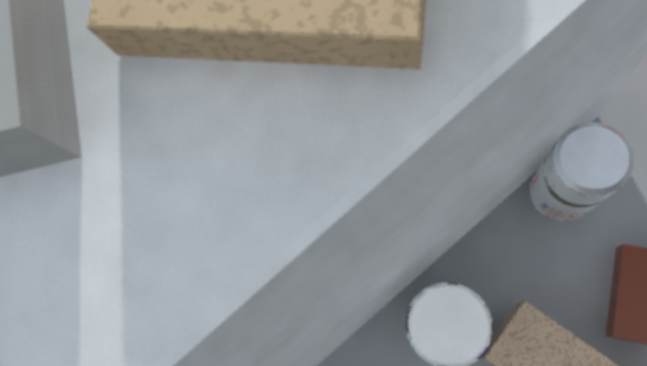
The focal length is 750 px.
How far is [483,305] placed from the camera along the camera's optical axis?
21.92 inches

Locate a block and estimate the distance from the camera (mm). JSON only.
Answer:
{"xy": [636, 294], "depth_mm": 621}

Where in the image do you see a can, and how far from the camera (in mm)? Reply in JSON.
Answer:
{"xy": [582, 171], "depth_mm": 537}

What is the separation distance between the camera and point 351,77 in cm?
23.0

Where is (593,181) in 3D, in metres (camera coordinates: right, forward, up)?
(0.186, 0.534, 0.002)

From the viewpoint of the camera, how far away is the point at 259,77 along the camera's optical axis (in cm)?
23.4

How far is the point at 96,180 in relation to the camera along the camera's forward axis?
23.5cm

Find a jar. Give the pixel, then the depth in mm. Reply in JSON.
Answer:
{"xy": [448, 326], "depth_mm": 556}

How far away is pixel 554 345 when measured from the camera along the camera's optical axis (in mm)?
589

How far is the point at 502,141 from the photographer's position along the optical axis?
34.9cm

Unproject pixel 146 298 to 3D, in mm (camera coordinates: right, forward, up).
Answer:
(-54, 225, -35)

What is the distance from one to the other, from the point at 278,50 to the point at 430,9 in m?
0.049

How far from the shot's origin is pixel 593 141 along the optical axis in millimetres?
540

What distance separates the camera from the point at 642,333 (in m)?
0.615
